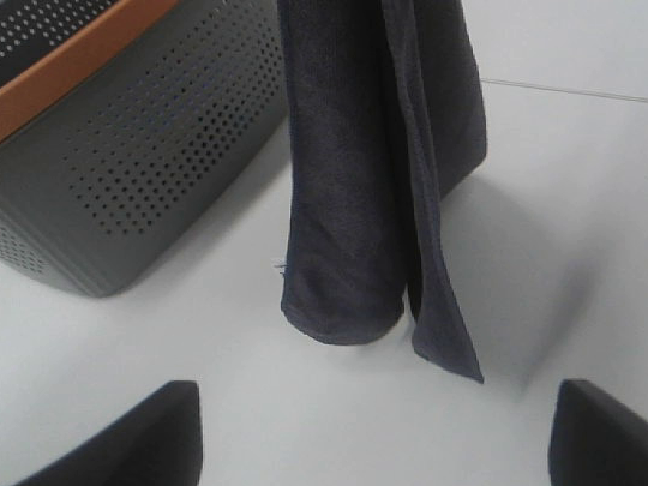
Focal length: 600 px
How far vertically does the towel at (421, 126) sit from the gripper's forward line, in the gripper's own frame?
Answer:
3.6 centimetres up
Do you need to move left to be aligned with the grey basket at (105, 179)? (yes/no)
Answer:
yes
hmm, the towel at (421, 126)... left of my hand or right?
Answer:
right
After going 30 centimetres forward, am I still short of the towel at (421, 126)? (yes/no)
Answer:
no
